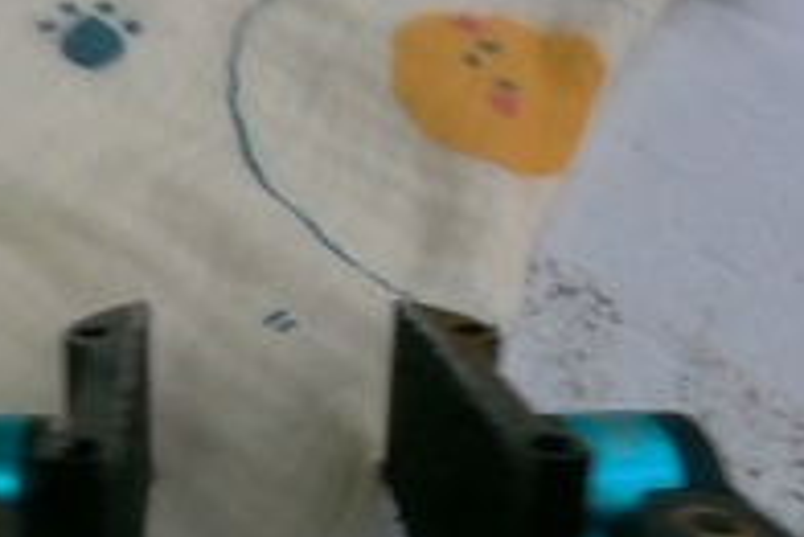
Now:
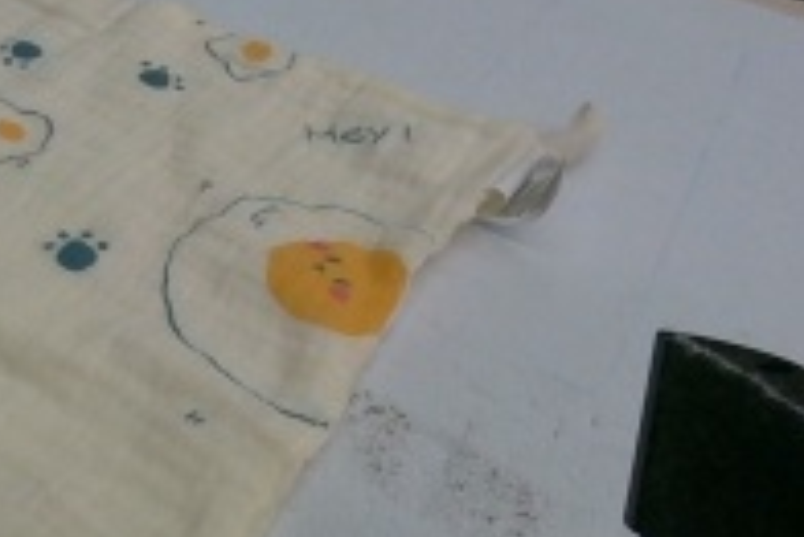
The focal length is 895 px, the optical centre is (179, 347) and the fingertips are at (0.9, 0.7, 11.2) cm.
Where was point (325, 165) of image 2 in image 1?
out of view
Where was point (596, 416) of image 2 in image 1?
out of view
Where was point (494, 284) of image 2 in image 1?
[721, 84]
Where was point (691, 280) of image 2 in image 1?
out of view
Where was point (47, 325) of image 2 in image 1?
[43, 157]
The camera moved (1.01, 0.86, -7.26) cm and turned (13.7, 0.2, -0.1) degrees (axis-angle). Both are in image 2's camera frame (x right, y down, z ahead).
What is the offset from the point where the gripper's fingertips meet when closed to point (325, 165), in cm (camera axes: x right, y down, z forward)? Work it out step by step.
Same point in image 1: out of view, so can't triangulate
Depth by eye: about 25.8 cm
Right of the camera = (x - centre x) * depth / focal length = (325 - 179) * 25.8 / 895 = 4.2 cm
Down from the camera = (y - centre y) * depth / focal length = (165 - 347) * 25.8 / 895 = -5.2 cm
From the fingertips = (right, down, depth) - fingertips = (4.2, -5.2, 25.8) - (0.9, 0.7, 11.2) = (3.3, -5.9, 14.6) cm
Between the fingers? no
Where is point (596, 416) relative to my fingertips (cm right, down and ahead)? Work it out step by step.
Same point in image 1: out of view, so can't triangulate
Depth by eye: about 19.8 cm
Right of the camera = (x - centre x) * depth / focal length = (596 - 179) * 19.8 / 895 = 9.2 cm
Down from the camera = (y - centre y) * depth / focal length = (416 - 347) * 19.8 / 895 = 1.5 cm
From the fingertips = (right, down, depth) - fingertips = (9.2, 1.5, 19.8) - (0.9, 0.7, 11.2) = (8.3, 0.8, 8.6) cm
Between the fingers? no
